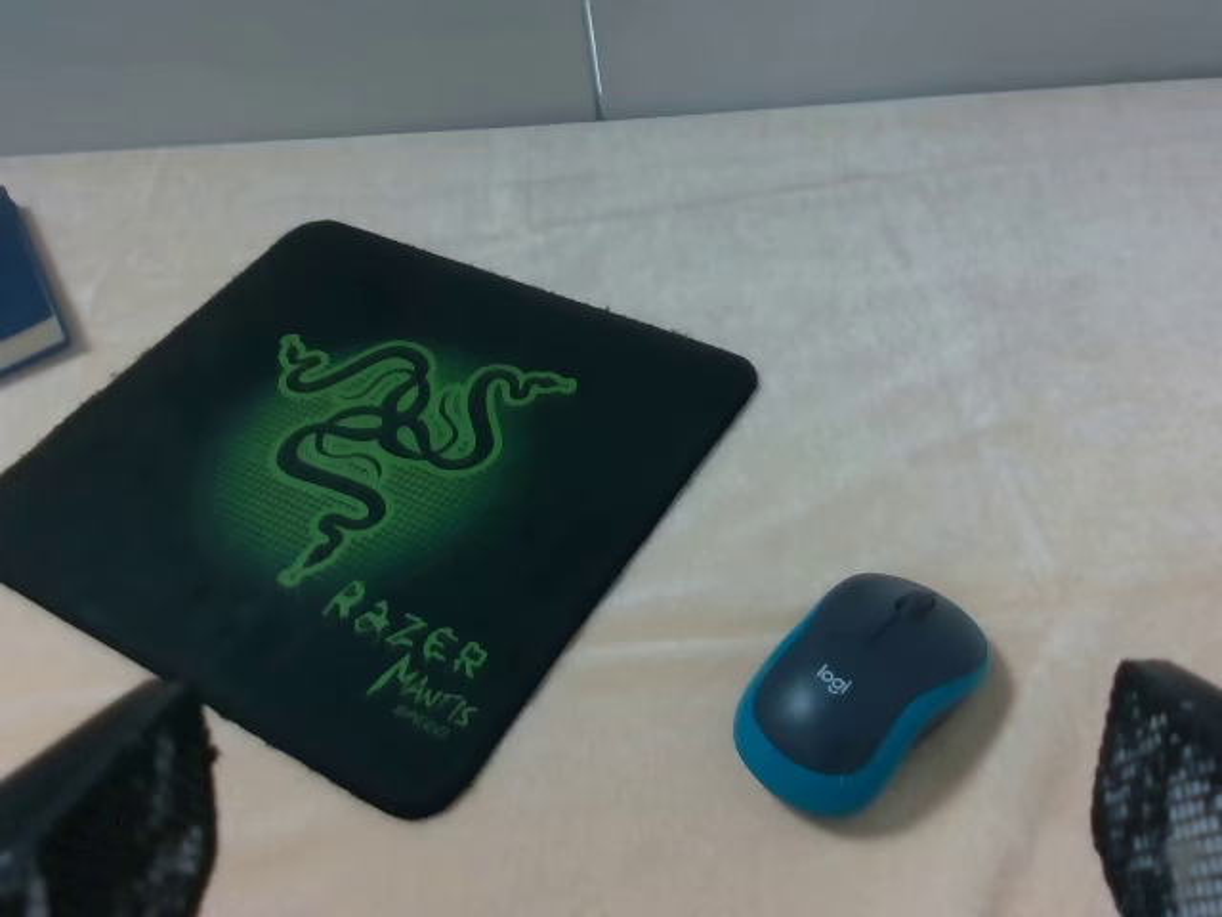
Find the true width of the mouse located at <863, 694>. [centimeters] Maybe 5.2 centimeters.
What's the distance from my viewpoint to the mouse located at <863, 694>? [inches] 14.4 inches, roughly.
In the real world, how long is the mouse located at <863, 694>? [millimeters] close to 90 millimeters
